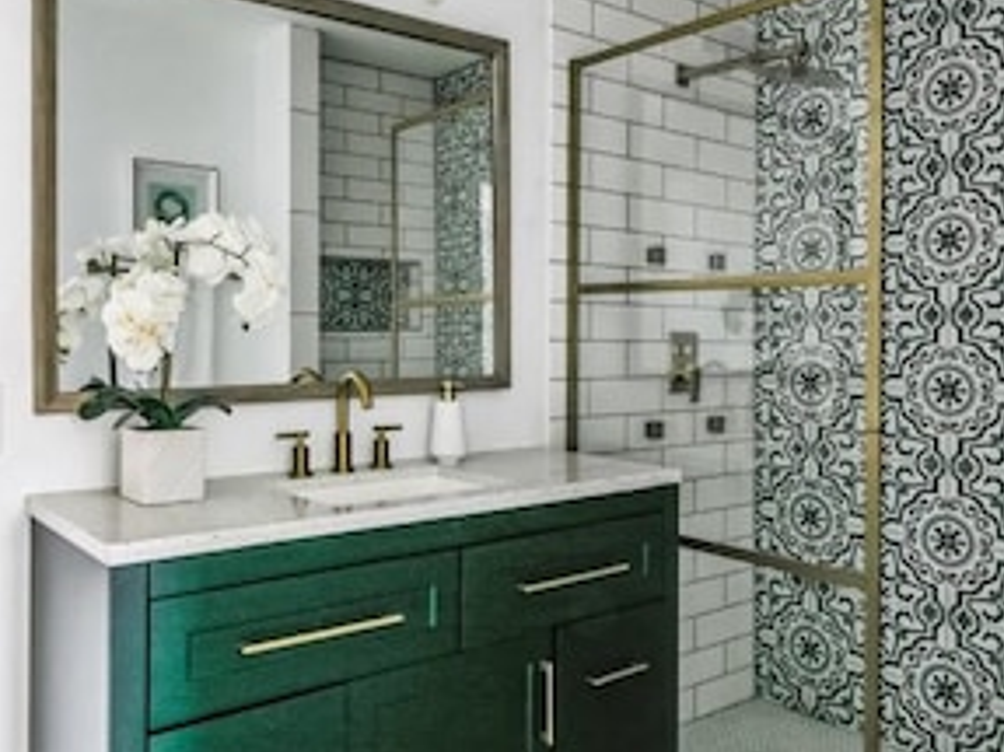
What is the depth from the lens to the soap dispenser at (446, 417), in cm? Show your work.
Edges: (447, 379), (446, 465)
Physical span across the line of sight ≈ 20.7 cm
Apparent span = √((447 − 446)² + (465 − 379)²) = 86 px
Focal length ≈ 980 px
Depth = focal length × physical span / apparent span = 980 × 20.7 / 86 = 235.9 cm
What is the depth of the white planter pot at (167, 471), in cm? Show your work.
Edges: (117, 466), (207, 466)
Physical span across the line of sight ≈ 16.5 cm
Apparent span = 207 − 117 = 90 px
Depth = focal length × physical span / apparent span = 980 × 16.5 / 90 = 179.7 cm
